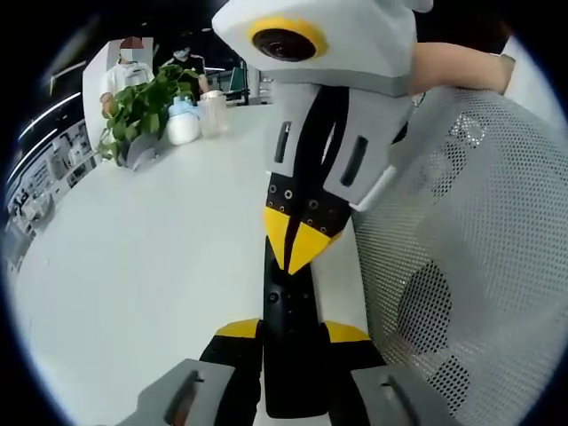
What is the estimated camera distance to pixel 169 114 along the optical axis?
1.253 ft

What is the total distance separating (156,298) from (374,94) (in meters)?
0.22

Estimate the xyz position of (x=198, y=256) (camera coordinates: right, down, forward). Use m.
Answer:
(-0.095, 0.027, 0.168)

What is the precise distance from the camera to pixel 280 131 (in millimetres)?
106

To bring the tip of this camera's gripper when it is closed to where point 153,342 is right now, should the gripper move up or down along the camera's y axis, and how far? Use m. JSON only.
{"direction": "down", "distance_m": 0.042}

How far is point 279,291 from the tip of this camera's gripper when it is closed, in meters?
0.01

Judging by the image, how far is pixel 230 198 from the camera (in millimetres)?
239

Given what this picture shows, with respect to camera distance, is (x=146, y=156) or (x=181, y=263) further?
(x=146, y=156)

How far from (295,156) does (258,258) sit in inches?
3.99

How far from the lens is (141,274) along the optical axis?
0.470 ft

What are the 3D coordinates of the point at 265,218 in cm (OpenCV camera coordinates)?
(-1.9, -0.6, 12.7)

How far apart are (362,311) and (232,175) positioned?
0.882ft

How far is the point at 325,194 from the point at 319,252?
0.04 meters

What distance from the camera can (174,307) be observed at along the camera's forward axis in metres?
0.12

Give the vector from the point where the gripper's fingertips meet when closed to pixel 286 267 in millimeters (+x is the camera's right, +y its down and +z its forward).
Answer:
(-4, -21, 13)

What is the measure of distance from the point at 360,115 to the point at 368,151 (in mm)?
19

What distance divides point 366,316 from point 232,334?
0.10m

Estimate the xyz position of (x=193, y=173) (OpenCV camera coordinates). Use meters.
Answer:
(-0.187, -0.101, 0.300)

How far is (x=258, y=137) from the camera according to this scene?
0.45 meters

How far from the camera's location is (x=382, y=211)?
0.18 m

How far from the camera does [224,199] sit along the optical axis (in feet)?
0.78

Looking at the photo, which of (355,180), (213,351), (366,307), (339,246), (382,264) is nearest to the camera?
(213,351)

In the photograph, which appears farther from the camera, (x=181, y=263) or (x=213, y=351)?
(x=181, y=263)

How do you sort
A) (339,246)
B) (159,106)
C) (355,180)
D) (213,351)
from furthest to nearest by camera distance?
(159,106), (339,246), (355,180), (213,351)

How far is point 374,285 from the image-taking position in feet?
0.51

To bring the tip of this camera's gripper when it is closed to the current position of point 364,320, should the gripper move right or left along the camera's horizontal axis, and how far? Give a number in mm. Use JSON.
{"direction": "right", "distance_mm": 57}

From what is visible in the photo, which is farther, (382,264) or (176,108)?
(176,108)
